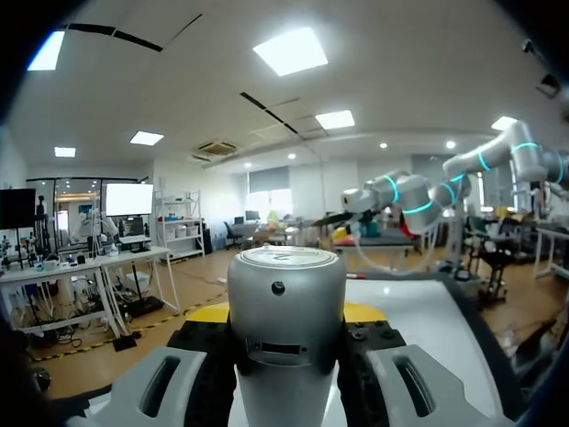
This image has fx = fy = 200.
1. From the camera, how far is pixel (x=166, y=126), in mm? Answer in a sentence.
Seen from the camera, pixel (x=166, y=126) lies at a depth of 2637 mm.
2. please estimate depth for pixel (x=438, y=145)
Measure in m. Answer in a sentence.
The camera sees pixel (x=438, y=145) at a depth of 3.36 m.
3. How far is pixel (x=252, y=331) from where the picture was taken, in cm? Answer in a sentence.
Pixel (x=252, y=331) lies at roughly 7 cm from the camera.
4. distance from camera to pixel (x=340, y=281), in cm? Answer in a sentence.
The z-distance from the camera to pixel (x=340, y=281) is 7 cm.
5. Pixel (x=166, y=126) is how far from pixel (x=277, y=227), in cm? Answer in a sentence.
Taking depth into account, pixel (x=277, y=227) and pixel (x=166, y=126) are 256 cm apart.
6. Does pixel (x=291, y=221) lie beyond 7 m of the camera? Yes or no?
no
